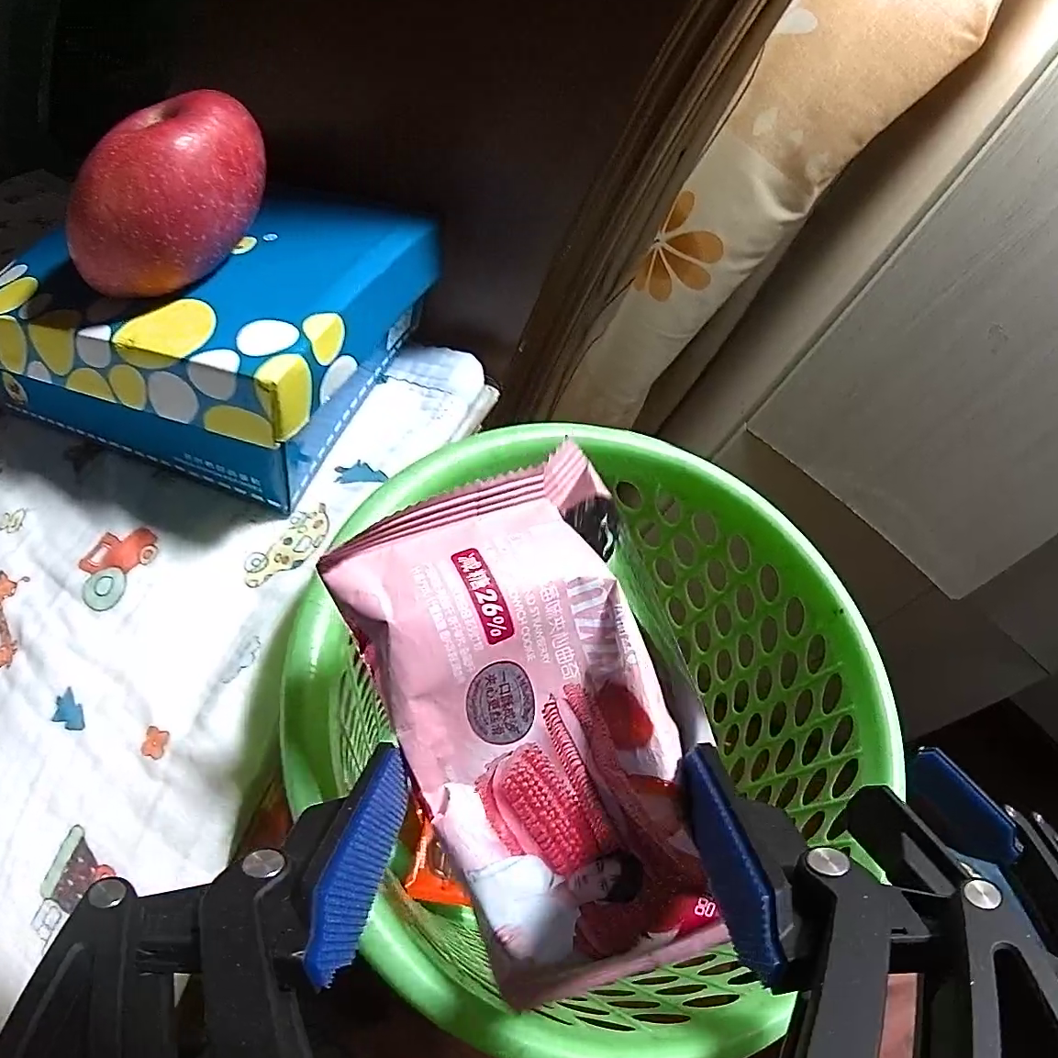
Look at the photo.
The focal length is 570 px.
The pink cookie packet at (484, 606) is at a depth of 12.0 cm.
The segment joining the green perforated basket at (774, 639) and the blue spotted box at (234, 383) has a length of 28.9 cm.
From the image, the width of the pink cookie packet at (484, 606) is estimated at 5.9 cm.
The distance from the camera to the red apple at (132, 217) comes out to 12.0 cm.
